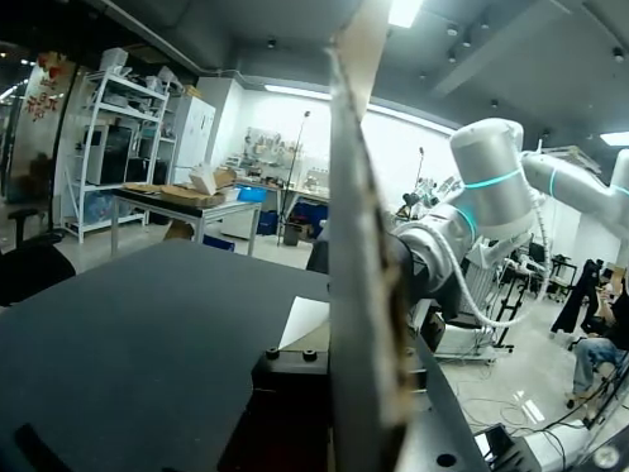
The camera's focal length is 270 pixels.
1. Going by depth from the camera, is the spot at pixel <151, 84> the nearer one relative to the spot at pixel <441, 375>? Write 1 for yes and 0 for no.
0
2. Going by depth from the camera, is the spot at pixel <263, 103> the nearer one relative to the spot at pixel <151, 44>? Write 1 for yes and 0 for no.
0
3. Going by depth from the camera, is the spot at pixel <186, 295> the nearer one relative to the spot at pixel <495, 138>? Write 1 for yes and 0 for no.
0
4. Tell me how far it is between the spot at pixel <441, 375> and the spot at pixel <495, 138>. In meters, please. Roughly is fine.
0.4 m
